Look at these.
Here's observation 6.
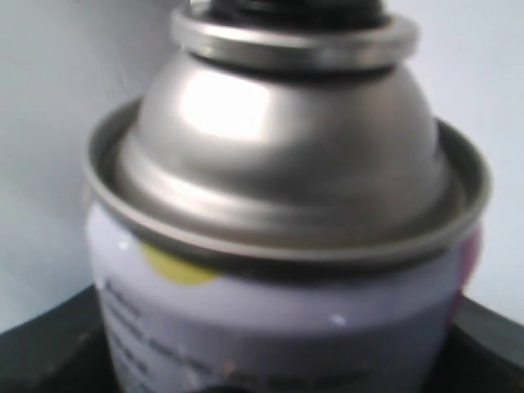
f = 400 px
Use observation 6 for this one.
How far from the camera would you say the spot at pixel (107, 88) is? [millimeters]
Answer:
~484 millimeters
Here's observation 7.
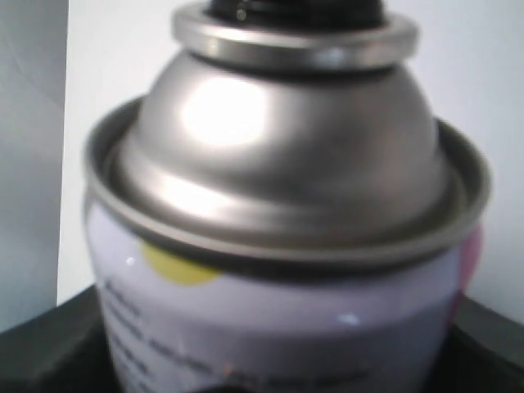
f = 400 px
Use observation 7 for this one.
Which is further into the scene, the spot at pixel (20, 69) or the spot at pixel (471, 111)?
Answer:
The spot at pixel (20, 69)
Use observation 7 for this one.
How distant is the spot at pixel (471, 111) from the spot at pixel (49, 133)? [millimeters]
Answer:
~469 millimeters
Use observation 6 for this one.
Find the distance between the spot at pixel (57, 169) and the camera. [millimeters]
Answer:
~485 millimeters
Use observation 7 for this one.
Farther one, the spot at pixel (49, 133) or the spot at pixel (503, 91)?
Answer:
The spot at pixel (49, 133)
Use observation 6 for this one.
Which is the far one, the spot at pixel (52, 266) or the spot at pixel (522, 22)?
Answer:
The spot at pixel (52, 266)
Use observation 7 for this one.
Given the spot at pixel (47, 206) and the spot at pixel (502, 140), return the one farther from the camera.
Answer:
The spot at pixel (47, 206)
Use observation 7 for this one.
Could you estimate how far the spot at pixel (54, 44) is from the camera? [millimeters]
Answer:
~448 millimeters
